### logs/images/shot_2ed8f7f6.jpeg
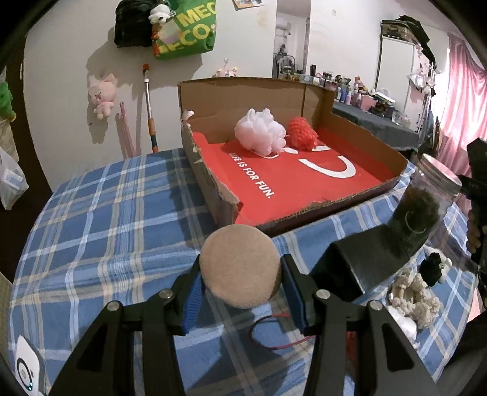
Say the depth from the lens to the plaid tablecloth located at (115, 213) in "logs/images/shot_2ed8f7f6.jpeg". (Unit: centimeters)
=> Roughly 21.0 centimeters from the viewpoint.
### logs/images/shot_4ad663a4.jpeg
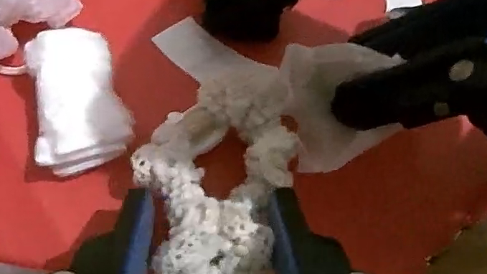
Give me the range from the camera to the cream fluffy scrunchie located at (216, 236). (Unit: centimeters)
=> Approximately 11.4 centimeters.
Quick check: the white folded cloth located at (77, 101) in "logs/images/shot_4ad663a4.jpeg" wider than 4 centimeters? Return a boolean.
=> false
